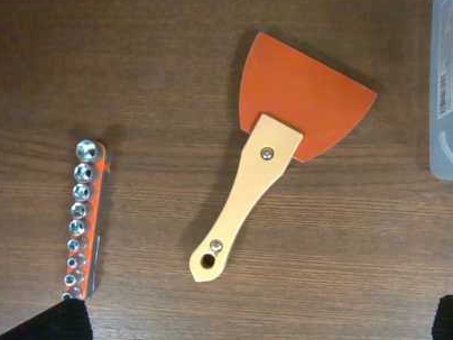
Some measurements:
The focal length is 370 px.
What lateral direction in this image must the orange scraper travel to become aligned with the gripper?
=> Left.
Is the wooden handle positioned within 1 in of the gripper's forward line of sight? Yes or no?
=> Yes.
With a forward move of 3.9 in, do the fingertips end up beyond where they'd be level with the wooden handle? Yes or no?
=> No.
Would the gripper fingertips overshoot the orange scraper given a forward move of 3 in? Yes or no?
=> No.
